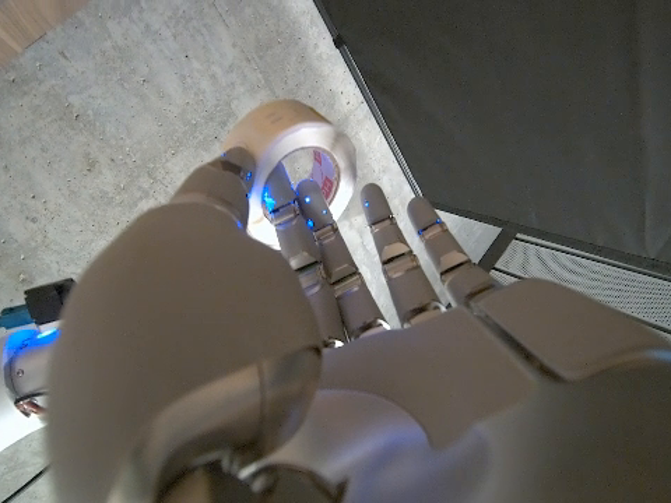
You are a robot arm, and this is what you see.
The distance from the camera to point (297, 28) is 32.8in.
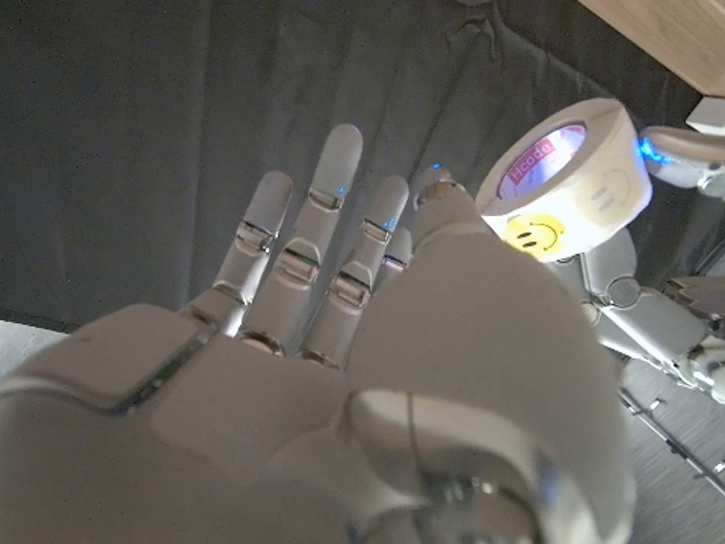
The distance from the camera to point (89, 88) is 19.8in.
